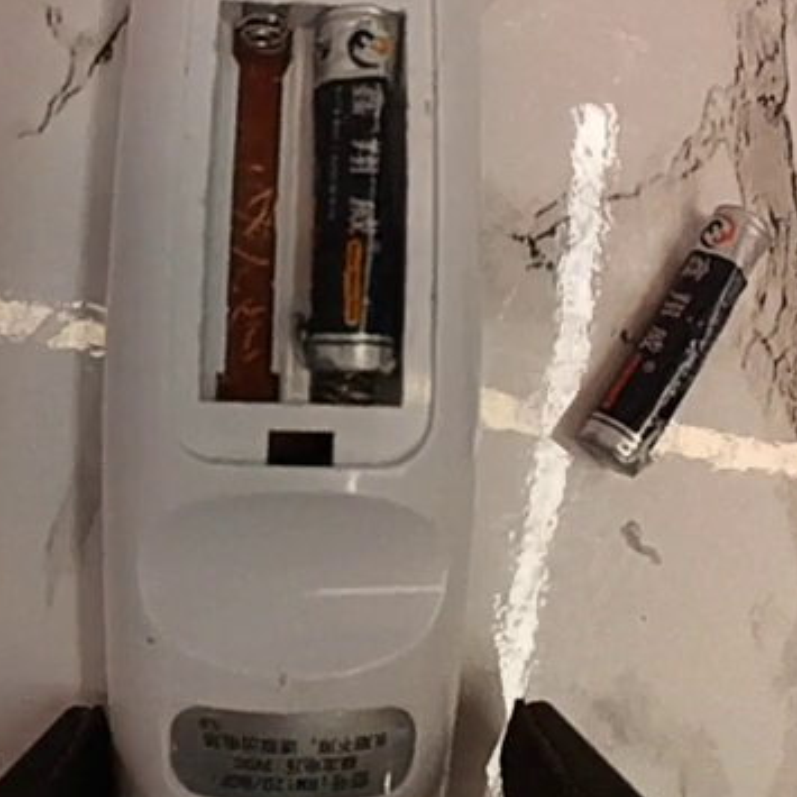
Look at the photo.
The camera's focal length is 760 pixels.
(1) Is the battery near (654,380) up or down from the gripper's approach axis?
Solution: up
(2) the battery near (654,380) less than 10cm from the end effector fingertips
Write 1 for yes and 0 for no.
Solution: 1
